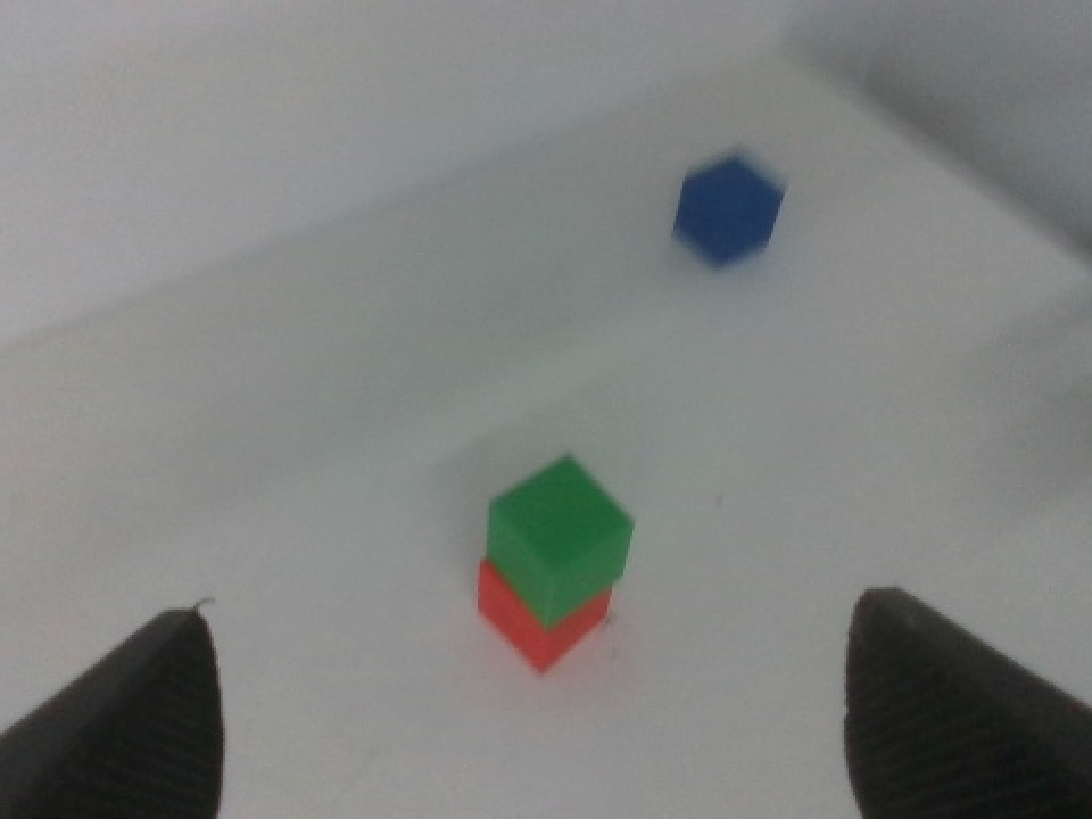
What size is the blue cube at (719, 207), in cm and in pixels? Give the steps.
True size ≈ 7.1 cm
Edges: (685, 183), (767, 241)
Size in the image = √((767 - 685)² + (241 - 183)²) = 100 px
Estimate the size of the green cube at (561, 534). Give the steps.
True size ≈ 6.2 cm
Edges: (507, 578), (608, 497)
Size in the image = √((608 - 507)² + (578 - 497)²) = 129 px
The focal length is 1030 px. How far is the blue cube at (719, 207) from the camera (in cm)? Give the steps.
Depth = focal length × true size / size in the image = 1030 × 7.1 / 100 = 73.1 cm
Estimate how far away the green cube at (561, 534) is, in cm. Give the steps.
Depth = focal length × true size / size in the image = 1030 × 6.2 / 129 = 49.5 cm
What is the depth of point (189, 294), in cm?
71.2
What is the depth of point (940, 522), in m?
0.591
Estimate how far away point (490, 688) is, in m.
0.531
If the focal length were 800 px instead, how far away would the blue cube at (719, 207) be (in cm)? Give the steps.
Depth = focal length × true size / size in the image = 800 × 7.1 / 100 = 56.8 cm
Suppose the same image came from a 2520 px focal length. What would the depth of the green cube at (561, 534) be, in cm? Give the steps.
Depth = focal length × true size / size in the image = 2520 × 6.2 / 129 = 121.1 cm
